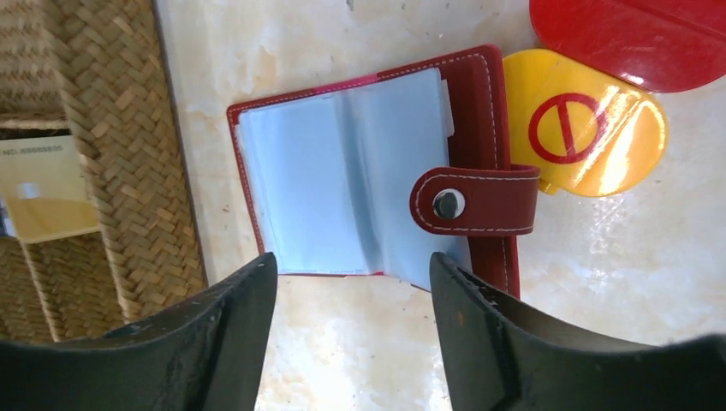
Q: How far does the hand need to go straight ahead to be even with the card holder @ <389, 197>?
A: About 33 mm.
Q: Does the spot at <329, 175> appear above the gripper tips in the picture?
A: Yes.
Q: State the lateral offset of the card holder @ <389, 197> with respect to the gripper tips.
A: Right 16 mm.
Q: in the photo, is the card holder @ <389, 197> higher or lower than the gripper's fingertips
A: Higher.
